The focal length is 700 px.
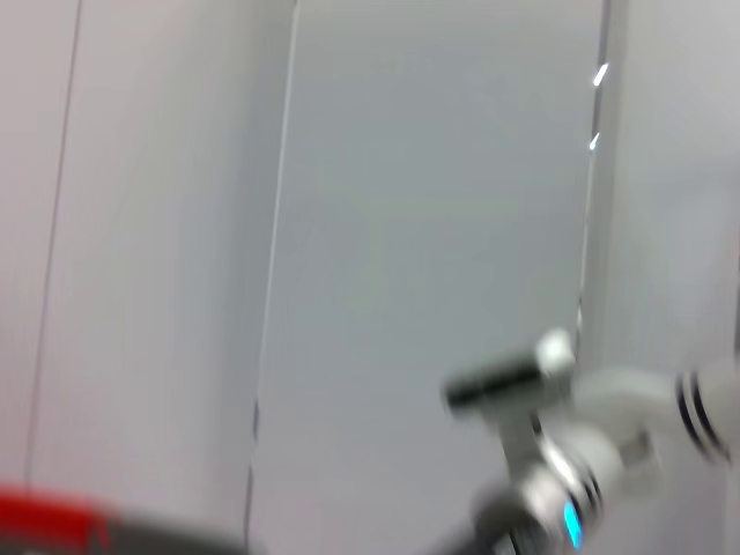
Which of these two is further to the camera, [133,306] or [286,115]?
[286,115]

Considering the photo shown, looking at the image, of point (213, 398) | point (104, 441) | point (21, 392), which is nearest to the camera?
point (21, 392)

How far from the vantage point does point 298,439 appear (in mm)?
904

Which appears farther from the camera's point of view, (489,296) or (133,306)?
(489,296)

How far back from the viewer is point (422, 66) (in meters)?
0.893

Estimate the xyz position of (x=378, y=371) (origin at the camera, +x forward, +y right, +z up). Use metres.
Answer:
(0.888, 0.020, -0.114)

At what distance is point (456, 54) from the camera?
0.885 m

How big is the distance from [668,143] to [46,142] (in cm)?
66.9

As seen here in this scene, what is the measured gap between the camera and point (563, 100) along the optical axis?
2.816 ft

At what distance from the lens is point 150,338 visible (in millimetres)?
684

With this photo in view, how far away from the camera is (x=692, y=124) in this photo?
0.833m

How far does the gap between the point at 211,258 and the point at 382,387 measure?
10.73 inches

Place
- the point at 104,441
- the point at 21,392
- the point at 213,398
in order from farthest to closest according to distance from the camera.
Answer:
the point at 213,398 → the point at 104,441 → the point at 21,392

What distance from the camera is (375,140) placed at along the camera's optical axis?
2.965 ft

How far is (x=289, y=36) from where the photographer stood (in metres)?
0.900

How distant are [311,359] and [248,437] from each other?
12.7cm

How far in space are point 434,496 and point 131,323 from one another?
42.9cm

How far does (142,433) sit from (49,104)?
31.8 centimetres

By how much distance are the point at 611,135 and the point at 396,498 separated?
1.678 feet

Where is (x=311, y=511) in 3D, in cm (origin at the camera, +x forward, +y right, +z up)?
(89.4, -6.5, -29.1)

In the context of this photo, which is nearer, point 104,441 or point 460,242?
point 104,441

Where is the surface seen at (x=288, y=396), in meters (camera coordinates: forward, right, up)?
(0.910, -0.096, -0.148)

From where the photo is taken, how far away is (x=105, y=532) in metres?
0.429
